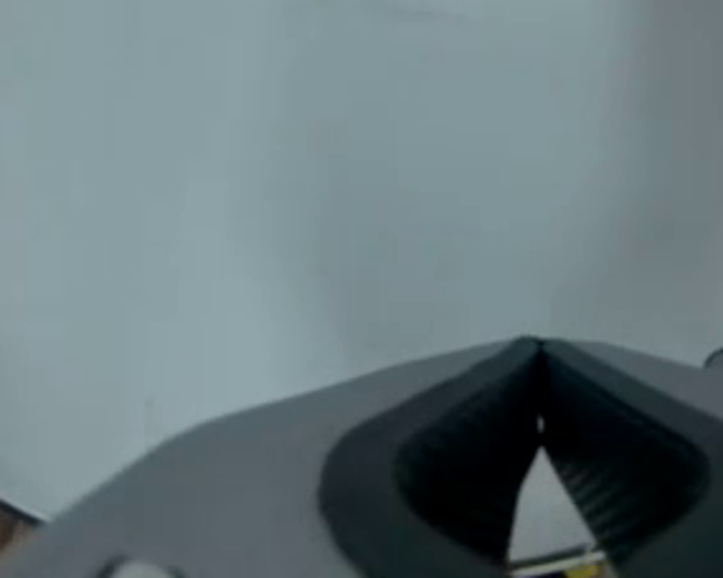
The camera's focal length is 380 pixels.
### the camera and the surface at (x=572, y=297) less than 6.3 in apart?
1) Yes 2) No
2

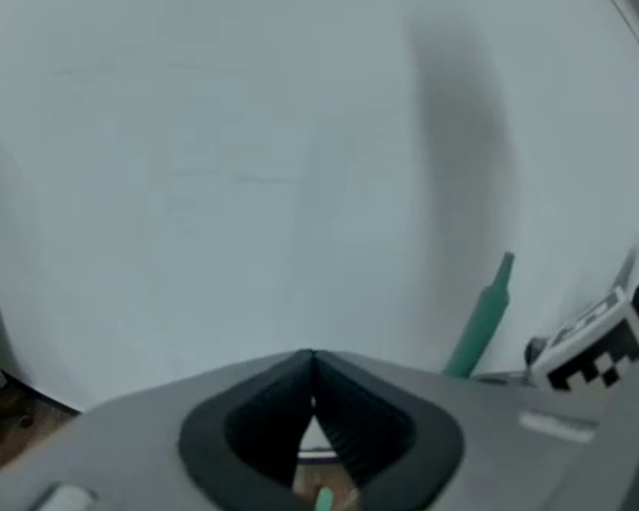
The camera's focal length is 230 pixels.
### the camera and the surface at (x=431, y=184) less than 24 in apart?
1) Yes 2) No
1

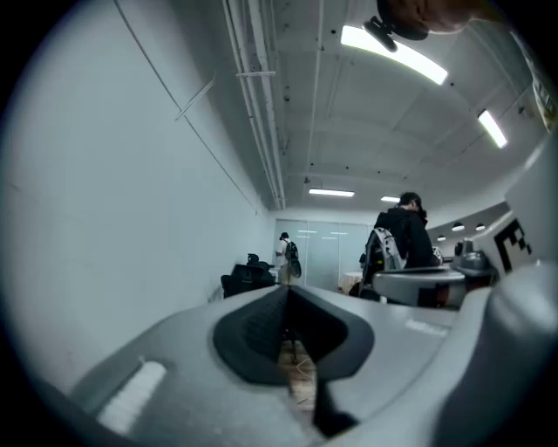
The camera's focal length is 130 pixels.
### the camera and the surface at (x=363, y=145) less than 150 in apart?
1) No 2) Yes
2

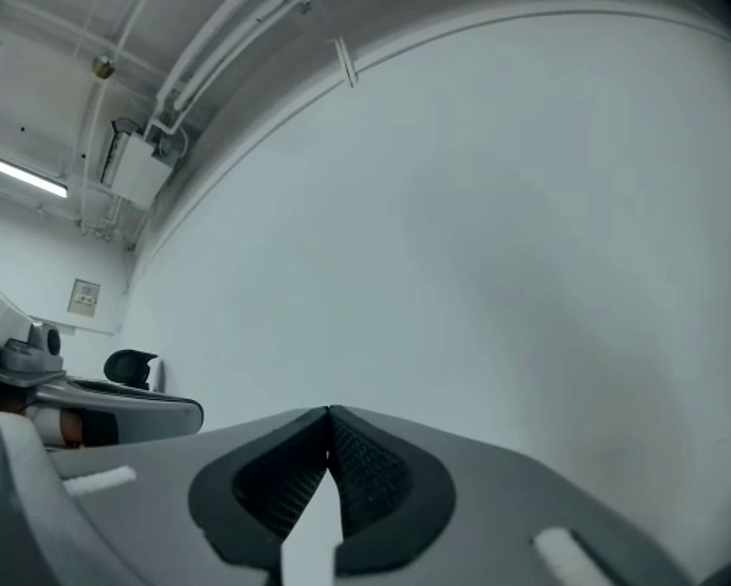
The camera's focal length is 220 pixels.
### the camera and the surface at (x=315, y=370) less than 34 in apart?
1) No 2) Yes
2

